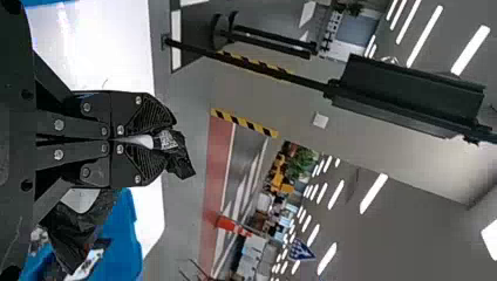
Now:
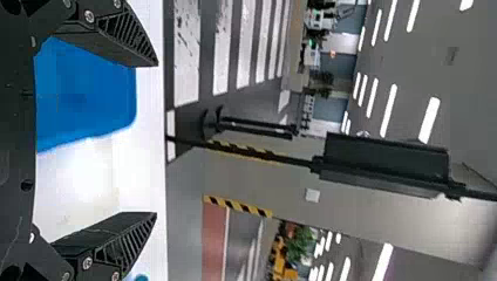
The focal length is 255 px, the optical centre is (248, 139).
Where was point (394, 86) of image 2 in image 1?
[439, 8]
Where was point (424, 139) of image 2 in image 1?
[457, 73]
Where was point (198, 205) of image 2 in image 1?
[205, 117]
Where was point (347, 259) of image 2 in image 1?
[342, 181]
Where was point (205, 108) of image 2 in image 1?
[217, 13]
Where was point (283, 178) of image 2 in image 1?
[293, 100]
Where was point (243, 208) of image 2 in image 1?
[248, 126]
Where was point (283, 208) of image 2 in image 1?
[288, 130]
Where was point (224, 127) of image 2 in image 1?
[237, 37]
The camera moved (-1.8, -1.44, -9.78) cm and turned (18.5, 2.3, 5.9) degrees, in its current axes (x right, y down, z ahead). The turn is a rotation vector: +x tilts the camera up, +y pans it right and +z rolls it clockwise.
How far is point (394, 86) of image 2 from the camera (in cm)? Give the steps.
Same point in image 1: (439, 8)
Lens distortion: small
With the camera's turn undone = (439, 8) rotated by (-18.5, -2.3, -5.9) degrees = (396, 87)
Parallax in x = 396 - 394 = 2 px, too small to triangulate
Estimated depth ≈ 558.2 cm
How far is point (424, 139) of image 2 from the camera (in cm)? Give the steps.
Same point in image 1: (457, 73)
Lens distortion: small
With the camera's turn undone = (457, 73) rotated by (-18.5, -2.3, -5.9) degrees = (429, 138)
Parallax in x = 429 - 424 = 5 px, too small to triangulate
Estimated depth ≈ 370.8 cm
